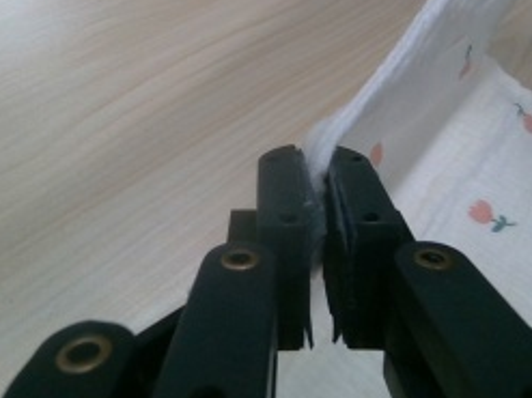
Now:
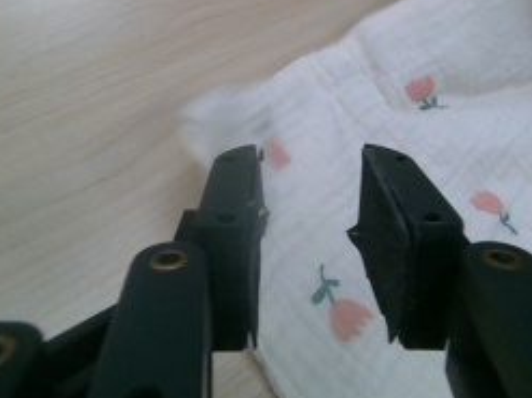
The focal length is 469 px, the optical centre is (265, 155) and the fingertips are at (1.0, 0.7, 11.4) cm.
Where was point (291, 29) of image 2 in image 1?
[185, 31]
